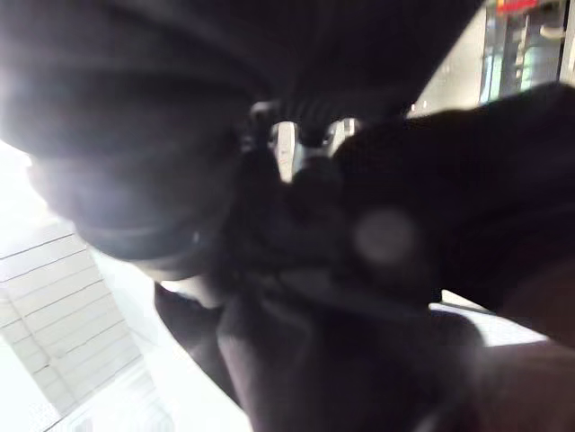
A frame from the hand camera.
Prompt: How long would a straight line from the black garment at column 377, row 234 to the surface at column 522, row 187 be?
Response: 1.4 inches

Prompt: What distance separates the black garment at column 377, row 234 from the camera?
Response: 2.7 inches

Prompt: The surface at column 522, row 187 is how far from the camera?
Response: 2.6 inches

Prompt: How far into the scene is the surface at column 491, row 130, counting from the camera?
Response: 2.7 inches

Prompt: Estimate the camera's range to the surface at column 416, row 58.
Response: 2.0 inches

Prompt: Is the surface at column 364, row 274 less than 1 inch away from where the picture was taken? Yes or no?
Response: No

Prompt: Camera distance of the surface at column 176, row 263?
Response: 2.4 inches

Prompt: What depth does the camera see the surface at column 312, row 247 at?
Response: 2.7 inches

